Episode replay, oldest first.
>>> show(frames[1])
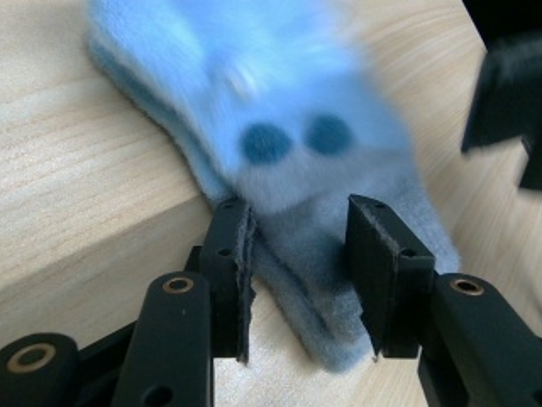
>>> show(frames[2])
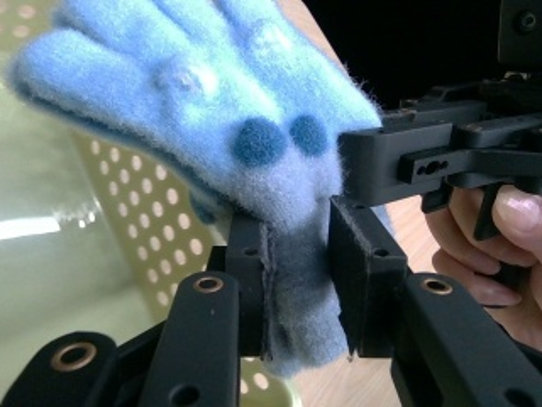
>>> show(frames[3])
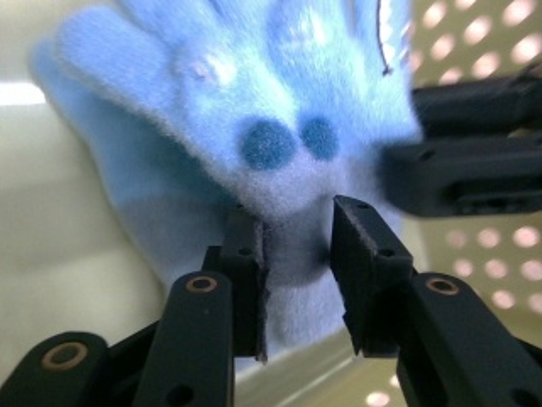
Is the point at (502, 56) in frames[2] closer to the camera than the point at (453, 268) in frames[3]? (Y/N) Y
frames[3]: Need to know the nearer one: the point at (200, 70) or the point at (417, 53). the point at (200, 70)
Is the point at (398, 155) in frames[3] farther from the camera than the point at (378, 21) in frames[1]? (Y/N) N
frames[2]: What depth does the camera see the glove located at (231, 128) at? 109 millimetres
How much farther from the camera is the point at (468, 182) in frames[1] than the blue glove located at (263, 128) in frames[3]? 143 millimetres
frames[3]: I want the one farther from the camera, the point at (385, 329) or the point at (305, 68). the point at (305, 68)
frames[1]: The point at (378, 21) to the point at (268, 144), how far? 169 millimetres
